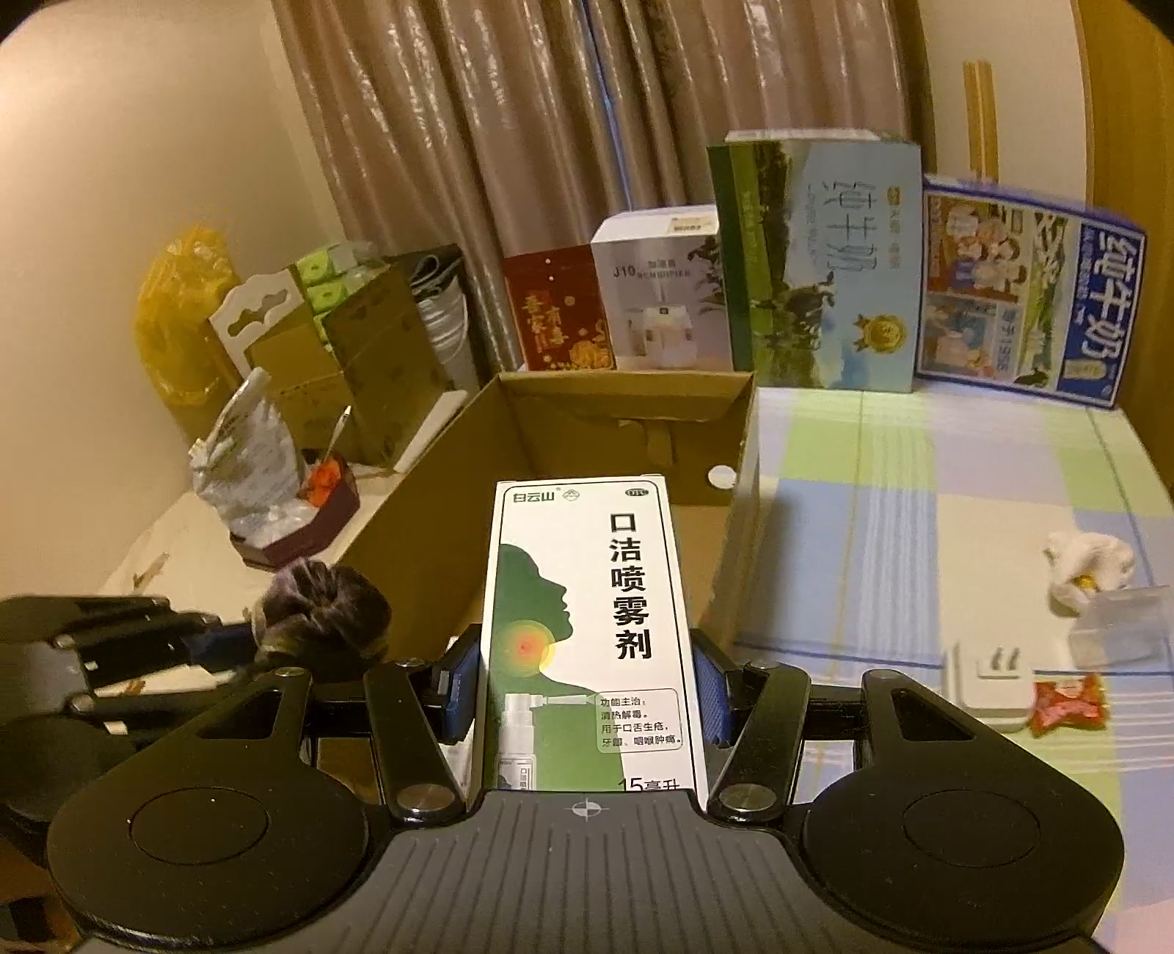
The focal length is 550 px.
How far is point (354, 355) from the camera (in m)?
1.090
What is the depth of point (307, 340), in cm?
101.2
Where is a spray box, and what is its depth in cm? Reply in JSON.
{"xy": [588, 690], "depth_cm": 11.4}
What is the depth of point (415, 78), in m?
1.160
